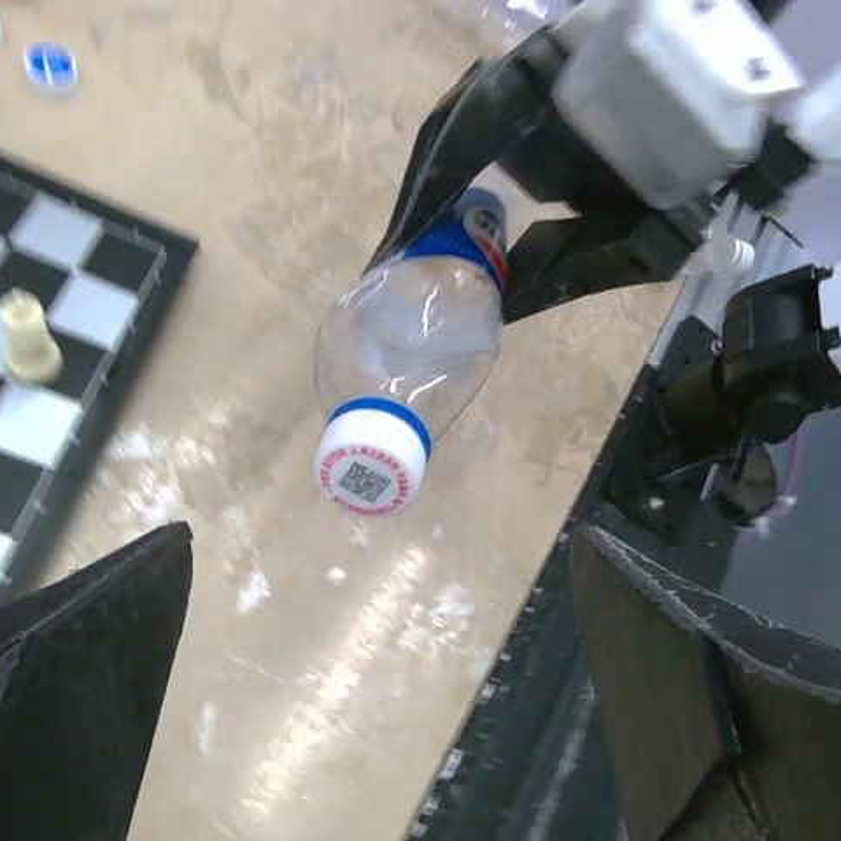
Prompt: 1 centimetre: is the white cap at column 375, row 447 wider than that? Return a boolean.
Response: True

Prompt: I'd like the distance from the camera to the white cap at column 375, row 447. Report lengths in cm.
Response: 17.4 centimetres.

